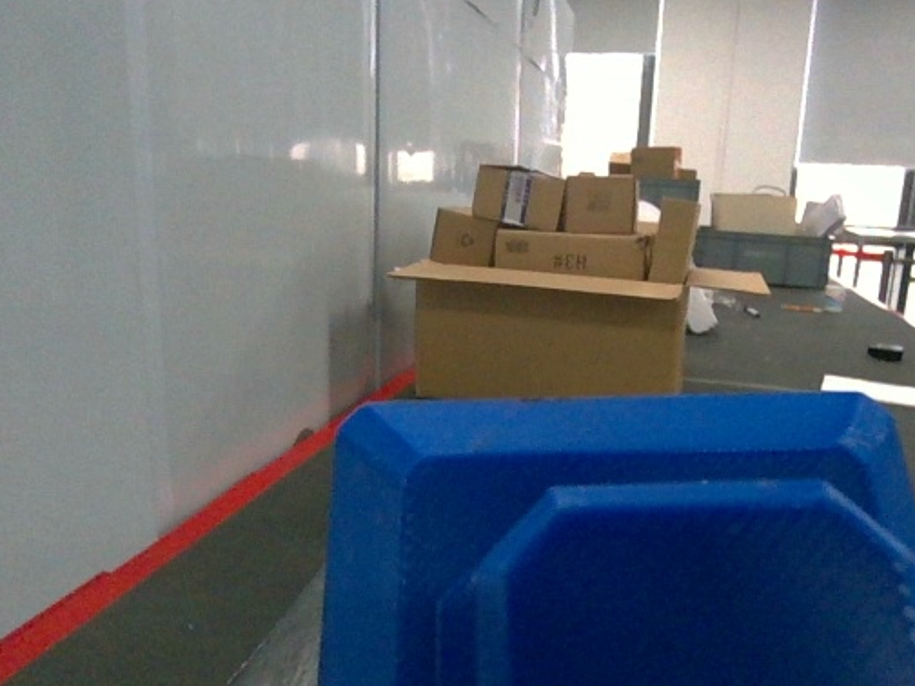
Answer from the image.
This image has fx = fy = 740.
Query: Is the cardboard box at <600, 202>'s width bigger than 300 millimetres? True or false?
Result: false
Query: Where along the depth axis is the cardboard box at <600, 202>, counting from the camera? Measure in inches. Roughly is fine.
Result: 49 inches
